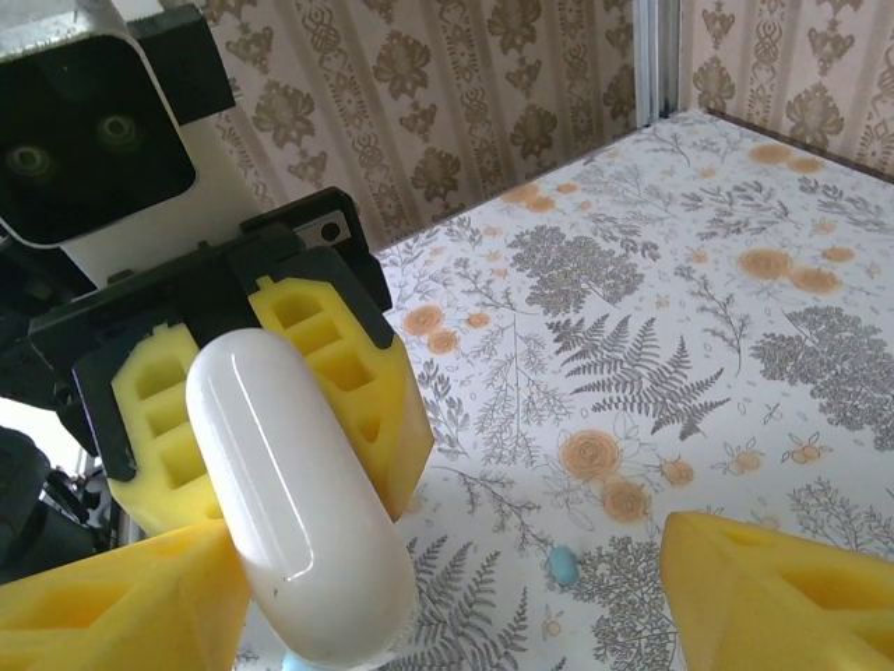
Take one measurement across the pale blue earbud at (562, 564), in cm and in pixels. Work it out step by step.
Actual span ~ 2.2 cm
Edges: (561, 545), (565, 585)
Span in pixels = sqrt((565 - 561)**2 + (585 - 545)**2) = 40 px
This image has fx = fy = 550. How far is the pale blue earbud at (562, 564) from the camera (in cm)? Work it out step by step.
Depth = focal length * actual span / span in pixels = 550 * 2.2 / 40 = 30.2 cm
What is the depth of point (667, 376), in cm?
41.0
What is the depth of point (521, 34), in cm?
63.7
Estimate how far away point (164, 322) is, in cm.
13.0
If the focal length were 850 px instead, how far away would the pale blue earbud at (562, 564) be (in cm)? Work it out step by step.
Depth = focal length * actual span / span in pixels = 850 * 2.2 / 40 = 46.8 cm
